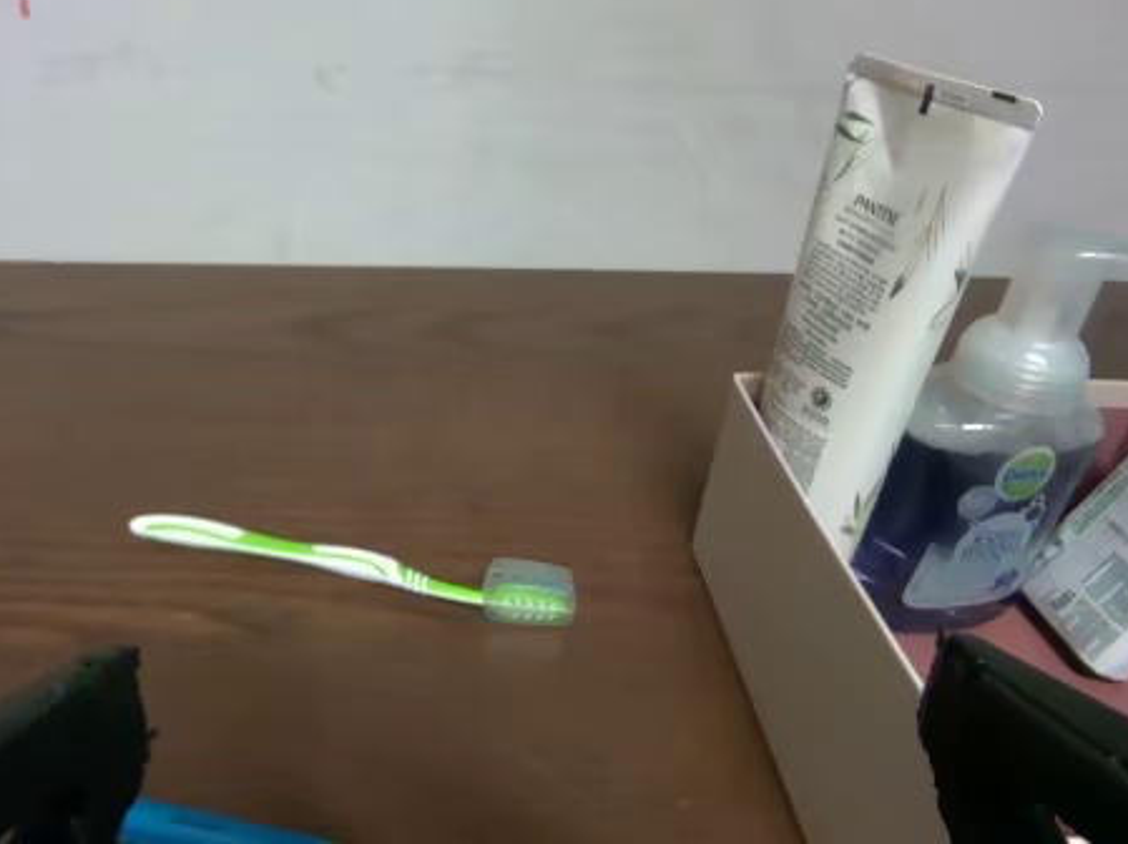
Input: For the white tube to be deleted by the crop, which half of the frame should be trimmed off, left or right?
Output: right
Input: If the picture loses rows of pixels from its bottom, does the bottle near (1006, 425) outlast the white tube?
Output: no
